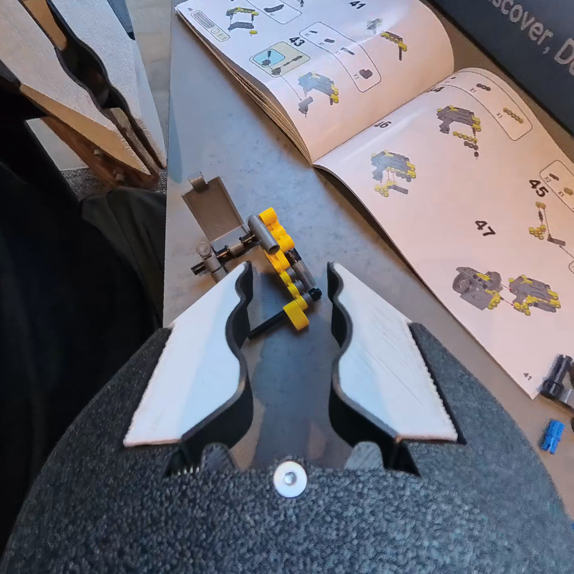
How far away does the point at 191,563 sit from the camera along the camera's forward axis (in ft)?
0.135

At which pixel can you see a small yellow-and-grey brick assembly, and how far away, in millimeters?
[276, 259], 156 millimeters

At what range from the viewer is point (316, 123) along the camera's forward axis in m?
0.185

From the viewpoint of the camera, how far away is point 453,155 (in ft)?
0.574

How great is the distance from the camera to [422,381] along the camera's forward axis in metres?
0.074

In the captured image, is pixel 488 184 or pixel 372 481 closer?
pixel 372 481

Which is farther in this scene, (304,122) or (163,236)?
(163,236)

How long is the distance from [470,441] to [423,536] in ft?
0.083

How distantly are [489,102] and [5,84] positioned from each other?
0.872 ft

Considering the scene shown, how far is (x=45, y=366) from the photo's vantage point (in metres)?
0.179

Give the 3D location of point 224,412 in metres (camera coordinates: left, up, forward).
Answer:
(0.014, -0.029, 0.067)

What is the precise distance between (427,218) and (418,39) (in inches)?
4.99

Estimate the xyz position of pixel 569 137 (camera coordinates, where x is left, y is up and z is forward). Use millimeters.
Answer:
(-187, 98, 189)

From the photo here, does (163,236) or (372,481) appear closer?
(372,481)

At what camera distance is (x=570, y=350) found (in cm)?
14.9

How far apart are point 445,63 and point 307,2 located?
4.43 inches

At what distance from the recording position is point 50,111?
0.493 feet

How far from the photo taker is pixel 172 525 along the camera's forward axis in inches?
1.77
